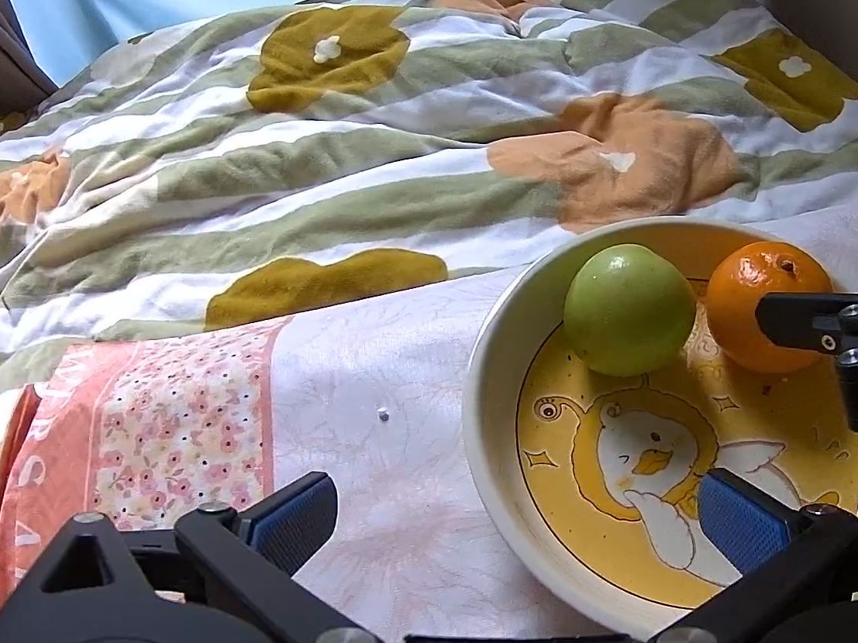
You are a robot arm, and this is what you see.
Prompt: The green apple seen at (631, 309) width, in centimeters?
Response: 5 cm.

